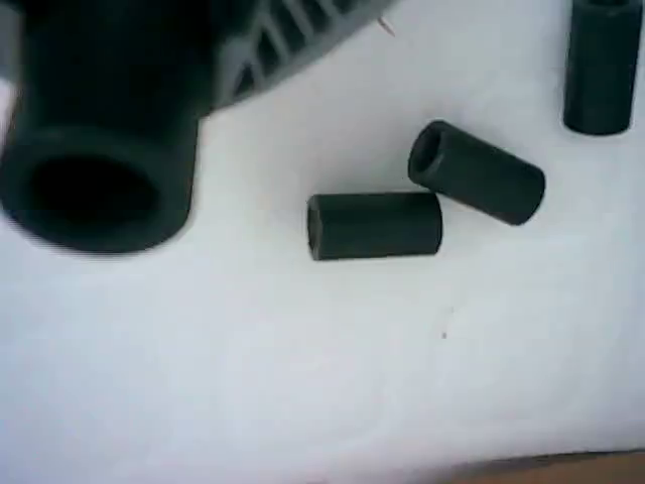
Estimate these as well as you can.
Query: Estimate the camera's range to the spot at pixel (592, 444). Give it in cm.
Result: 21.0 centimeters
